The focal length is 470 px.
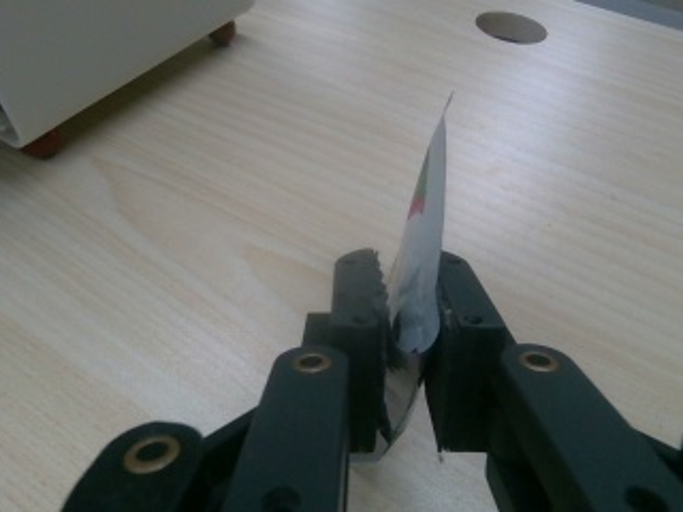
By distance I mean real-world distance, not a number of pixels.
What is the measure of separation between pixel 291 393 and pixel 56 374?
11.2 centimetres

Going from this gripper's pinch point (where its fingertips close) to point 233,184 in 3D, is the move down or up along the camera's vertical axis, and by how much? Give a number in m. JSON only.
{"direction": "up", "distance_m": 0.036}

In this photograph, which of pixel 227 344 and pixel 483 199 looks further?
pixel 483 199

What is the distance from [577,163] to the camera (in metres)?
0.220

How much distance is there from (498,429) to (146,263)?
0.137 meters

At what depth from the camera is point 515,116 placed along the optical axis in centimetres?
24.2

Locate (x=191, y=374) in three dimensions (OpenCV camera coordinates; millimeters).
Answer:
(-46, 36, 142)

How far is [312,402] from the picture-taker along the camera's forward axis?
0.200ft

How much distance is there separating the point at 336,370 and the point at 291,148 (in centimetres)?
16.1

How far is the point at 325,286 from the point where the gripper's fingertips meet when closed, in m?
0.057

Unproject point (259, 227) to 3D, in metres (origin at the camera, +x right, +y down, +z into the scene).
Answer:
(-0.032, -0.011, 0.182)

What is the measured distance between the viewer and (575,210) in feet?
0.654

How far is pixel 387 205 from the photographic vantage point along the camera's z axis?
19.3 centimetres

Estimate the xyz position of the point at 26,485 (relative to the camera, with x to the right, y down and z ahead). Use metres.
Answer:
(-0.081, 0.059, 0.121)

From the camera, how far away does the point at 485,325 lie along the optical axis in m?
0.074

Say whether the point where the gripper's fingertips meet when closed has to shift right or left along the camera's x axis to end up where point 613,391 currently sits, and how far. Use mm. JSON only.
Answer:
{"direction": "right", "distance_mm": 76}

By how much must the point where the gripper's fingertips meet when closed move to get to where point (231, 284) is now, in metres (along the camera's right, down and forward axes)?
(-0.050, 0.004, 0.052)

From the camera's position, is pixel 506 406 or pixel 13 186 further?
pixel 13 186

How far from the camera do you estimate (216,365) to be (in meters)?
0.145

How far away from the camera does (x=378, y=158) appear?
21.2cm

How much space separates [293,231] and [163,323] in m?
0.058

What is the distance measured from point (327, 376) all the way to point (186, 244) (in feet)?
0.402

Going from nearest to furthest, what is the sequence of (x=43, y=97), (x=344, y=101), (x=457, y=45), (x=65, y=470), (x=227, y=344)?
1. (x=65, y=470)
2. (x=227, y=344)
3. (x=43, y=97)
4. (x=344, y=101)
5. (x=457, y=45)

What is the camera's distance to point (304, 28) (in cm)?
28.7

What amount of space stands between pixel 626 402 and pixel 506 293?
0.051 metres

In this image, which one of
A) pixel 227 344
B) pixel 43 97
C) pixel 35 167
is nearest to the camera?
pixel 227 344

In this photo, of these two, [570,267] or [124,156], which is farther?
[124,156]
